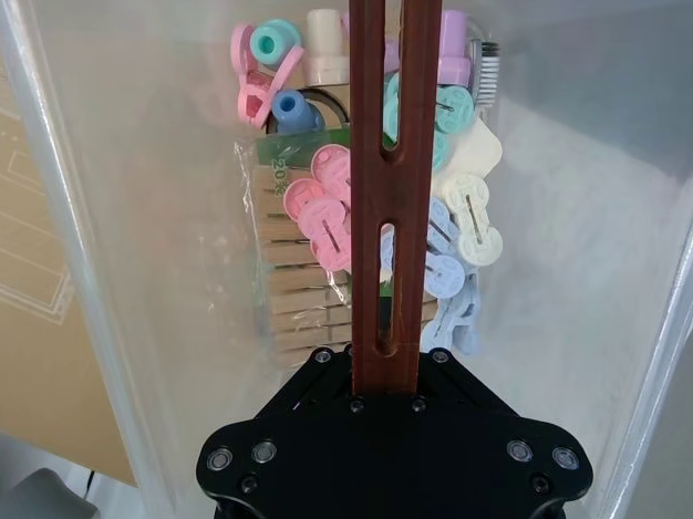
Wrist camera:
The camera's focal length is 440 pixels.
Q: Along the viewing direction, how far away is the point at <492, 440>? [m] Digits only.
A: 0.11
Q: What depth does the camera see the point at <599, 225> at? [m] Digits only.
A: 0.37
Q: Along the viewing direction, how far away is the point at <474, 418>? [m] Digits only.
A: 0.12
